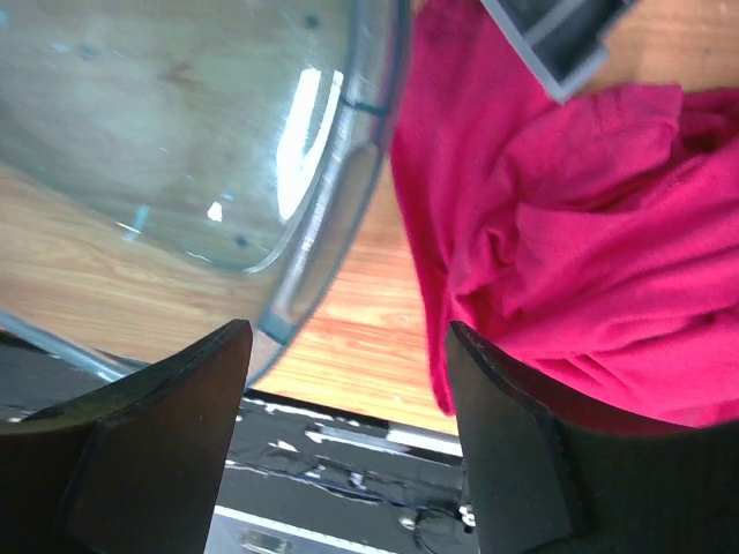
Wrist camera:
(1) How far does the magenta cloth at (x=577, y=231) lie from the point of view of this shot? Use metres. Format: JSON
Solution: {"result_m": 0.159}
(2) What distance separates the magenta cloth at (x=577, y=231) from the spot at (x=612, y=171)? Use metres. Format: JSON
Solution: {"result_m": 0.024}
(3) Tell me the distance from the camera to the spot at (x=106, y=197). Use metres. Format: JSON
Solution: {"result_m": 0.287}
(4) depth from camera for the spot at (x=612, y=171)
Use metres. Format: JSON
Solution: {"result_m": 0.157}
